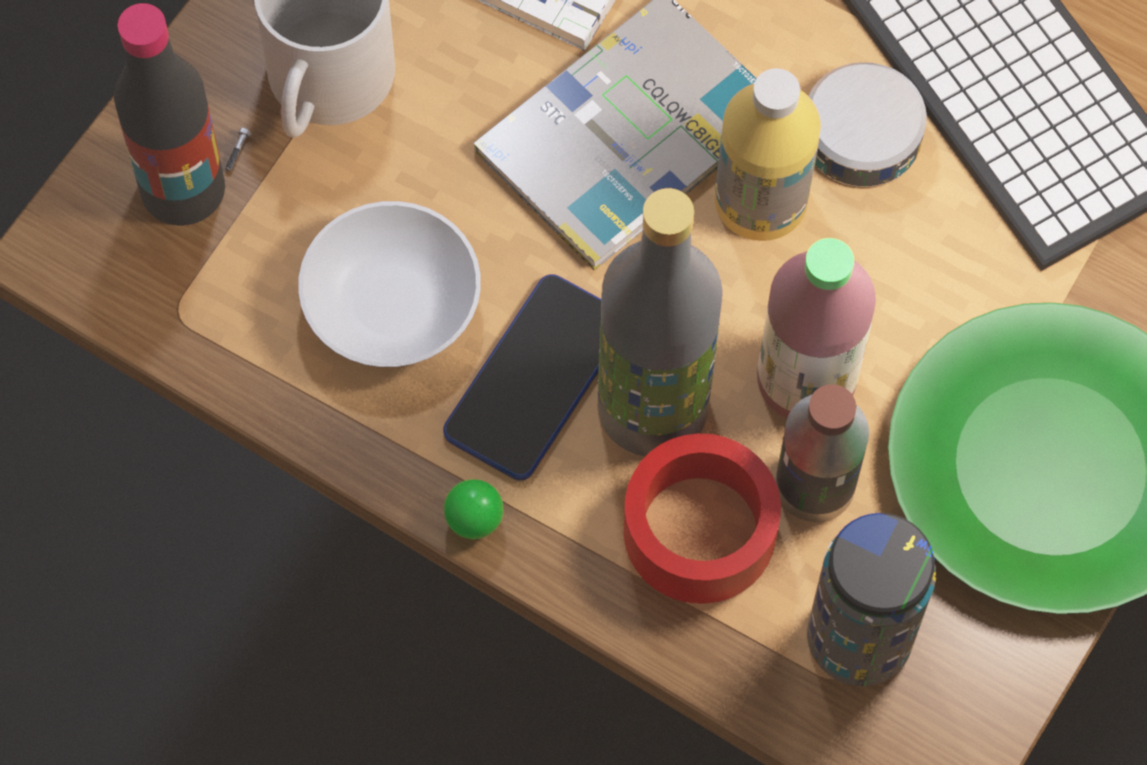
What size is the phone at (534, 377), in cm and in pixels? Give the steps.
Physical span ≈ 14.3 cm
Endpoints: (481, 460), (589, 293)
Span in pixels = √((589 - 481)² + (460 - 293)²) = 199 px
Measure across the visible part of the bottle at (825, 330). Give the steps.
Physical span ≈ 6.6 cm
Endpoints: (765, 320), (867, 337)
Span in pixels = √((867 - 765)² + (337 - 320)²) = 103 px
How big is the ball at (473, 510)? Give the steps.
Physical span ≈ 3.9 cm
Endpoints: (473, 479), (473, 538)
Span in pixels = 538 - 479 = 59 px
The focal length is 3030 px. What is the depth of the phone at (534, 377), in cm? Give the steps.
Distance from the camera = focal length × physical span / span in pixels = 3030 × 14.3 / 199 = 217.7 cm
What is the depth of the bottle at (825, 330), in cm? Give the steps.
Distance from the camera = focal length × physical span / span in pixels = 3030 × 6.6 / 103 = 194.2 cm
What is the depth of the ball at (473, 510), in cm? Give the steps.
Distance from the camera = focal length × physical span / span in pixels = 3030 × 3.9 / 59 = 200.3 cm
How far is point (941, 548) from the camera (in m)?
2.01
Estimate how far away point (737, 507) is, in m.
2.04
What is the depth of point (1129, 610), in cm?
297.6
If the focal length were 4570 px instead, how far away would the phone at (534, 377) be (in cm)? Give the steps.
Distance from the camera = focal length × physical span / span in pixels = 4570 × 14.3 / 199 = 328.4 cm
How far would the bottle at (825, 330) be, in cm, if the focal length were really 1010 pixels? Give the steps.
Distance from the camera = focal length × physical span / span in pixels = 1010 × 6.6 / 103 = 64.7 cm
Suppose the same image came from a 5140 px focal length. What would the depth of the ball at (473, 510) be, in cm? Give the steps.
Distance from the camera = focal length × physical span / span in pixels = 5140 × 3.9 / 59 = 339.8 cm
